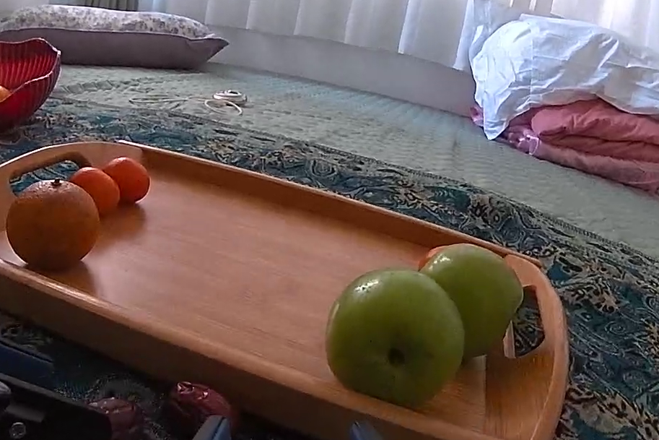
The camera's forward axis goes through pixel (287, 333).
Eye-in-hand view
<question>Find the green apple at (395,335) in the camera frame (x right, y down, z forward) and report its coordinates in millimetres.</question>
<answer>[40, 14, 201]</answer>
